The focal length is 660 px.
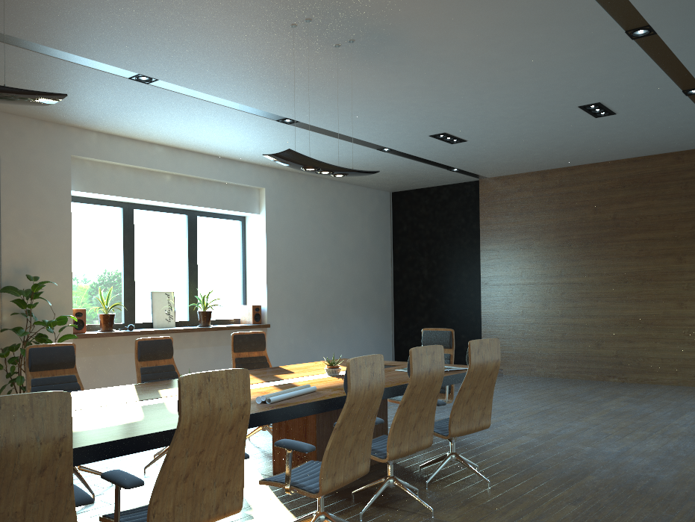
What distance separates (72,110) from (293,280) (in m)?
4.89

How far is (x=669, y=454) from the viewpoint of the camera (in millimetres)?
5891

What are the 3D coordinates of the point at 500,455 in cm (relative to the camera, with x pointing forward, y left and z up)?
(592, -139, -177)

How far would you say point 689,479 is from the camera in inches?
199

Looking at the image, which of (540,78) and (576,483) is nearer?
(576,483)

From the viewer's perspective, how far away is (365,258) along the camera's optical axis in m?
13.4

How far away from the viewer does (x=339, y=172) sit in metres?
5.71

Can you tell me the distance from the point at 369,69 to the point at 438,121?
219cm

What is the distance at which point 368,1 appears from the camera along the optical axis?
517 centimetres

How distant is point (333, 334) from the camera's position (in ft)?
40.8

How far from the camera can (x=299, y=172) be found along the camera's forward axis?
1180 centimetres

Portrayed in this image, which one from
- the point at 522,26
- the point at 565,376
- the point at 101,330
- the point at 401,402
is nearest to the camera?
the point at 401,402

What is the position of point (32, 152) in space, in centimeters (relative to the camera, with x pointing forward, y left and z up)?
(814, 385, 132)

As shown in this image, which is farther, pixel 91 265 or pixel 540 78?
pixel 91 265

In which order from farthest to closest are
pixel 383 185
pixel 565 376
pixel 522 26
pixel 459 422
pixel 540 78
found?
pixel 383 185 > pixel 565 376 > pixel 540 78 > pixel 522 26 > pixel 459 422

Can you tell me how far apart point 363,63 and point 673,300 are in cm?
695

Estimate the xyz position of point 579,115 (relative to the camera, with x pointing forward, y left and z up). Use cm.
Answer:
(844, -292, 182)

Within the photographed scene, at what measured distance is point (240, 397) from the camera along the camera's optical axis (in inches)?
120

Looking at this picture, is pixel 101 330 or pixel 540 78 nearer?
pixel 540 78

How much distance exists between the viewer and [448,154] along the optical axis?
415 inches

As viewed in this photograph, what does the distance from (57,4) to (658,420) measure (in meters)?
7.32

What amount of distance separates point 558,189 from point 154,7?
27.7ft

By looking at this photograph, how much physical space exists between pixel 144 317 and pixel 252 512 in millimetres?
6001
